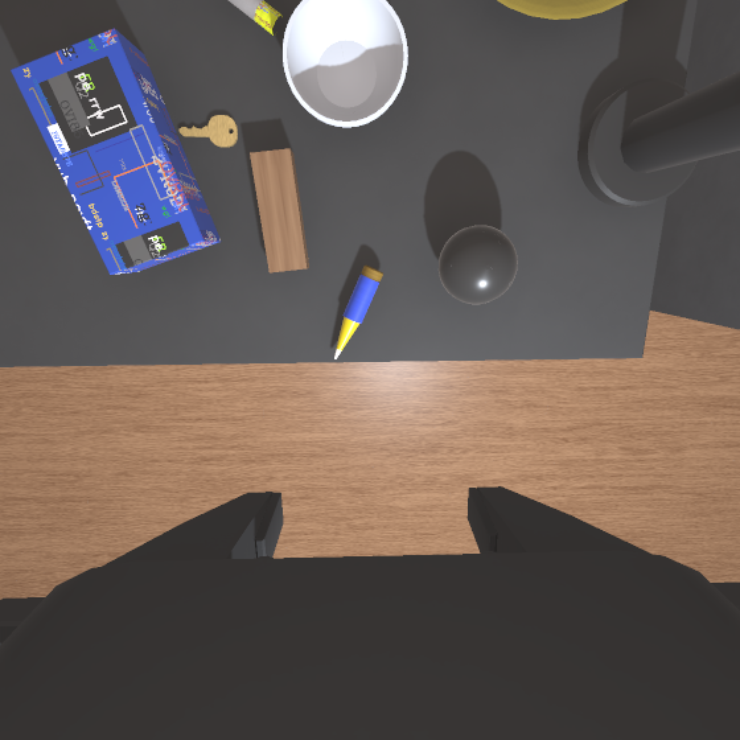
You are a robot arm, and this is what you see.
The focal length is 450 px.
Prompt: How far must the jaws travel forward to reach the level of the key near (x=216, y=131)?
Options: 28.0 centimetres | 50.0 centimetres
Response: 28.0 centimetres

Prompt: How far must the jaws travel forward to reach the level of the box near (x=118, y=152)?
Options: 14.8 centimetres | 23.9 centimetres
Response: 23.9 centimetres

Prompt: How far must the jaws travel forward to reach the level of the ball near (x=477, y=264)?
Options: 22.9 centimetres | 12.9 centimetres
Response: 22.9 centimetres

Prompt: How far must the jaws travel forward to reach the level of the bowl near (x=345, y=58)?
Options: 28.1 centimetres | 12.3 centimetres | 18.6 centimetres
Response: 28.1 centimetres

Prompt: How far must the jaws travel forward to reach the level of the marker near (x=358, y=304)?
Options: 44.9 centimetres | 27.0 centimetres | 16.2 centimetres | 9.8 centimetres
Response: 27.0 centimetres

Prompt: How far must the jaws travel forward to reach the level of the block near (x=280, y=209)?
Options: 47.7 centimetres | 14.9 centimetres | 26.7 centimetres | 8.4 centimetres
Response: 26.7 centimetres

